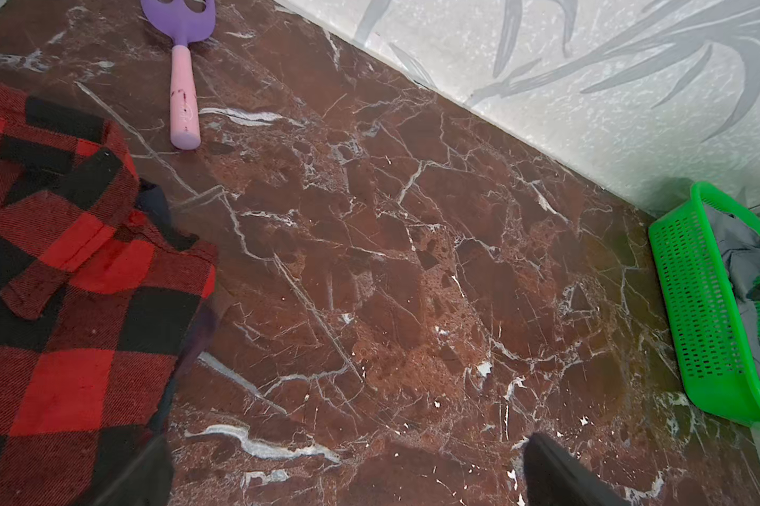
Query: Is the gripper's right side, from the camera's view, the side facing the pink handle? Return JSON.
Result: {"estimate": "no"}
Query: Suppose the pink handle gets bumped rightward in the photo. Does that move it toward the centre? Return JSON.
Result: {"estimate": "yes"}
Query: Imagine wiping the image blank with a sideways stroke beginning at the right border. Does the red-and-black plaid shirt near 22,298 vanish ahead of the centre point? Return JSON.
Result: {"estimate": "no"}
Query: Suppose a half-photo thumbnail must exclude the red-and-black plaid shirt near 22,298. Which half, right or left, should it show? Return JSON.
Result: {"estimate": "right"}
